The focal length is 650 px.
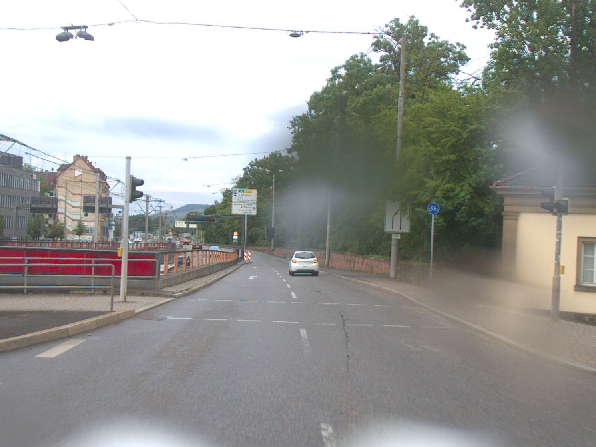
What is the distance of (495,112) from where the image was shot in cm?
2807

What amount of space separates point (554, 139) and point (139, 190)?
92.1 feet

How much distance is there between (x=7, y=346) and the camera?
822 cm

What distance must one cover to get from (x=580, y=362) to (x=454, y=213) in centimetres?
1965

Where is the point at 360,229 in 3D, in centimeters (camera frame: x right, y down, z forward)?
(447, 42, 4703)

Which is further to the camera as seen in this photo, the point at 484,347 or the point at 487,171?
the point at 487,171

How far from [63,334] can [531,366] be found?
6.51 metres

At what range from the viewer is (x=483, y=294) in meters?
23.5

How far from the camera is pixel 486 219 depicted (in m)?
27.2

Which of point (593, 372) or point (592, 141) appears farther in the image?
point (592, 141)

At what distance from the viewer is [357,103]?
61114mm

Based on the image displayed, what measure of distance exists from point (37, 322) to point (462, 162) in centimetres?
2279

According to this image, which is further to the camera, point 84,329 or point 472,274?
point 472,274

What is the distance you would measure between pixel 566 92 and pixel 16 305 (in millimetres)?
34029

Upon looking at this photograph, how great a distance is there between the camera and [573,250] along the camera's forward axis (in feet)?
74.1

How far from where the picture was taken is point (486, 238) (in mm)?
27323

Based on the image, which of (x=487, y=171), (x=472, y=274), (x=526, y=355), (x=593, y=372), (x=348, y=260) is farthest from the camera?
(x=348, y=260)

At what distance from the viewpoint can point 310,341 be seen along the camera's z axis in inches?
394

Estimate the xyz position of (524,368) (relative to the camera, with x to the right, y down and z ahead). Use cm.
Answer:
(274, 168, 794)

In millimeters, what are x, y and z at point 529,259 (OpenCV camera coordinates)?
(8153, 1212, 23102)

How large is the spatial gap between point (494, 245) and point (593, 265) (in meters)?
6.71

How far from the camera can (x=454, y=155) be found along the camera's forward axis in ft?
95.8

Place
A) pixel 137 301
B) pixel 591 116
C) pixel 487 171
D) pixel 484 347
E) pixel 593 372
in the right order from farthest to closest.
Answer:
pixel 591 116, pixel 487 171, pixel 137 301, pixel 484 347, pixel 593 372
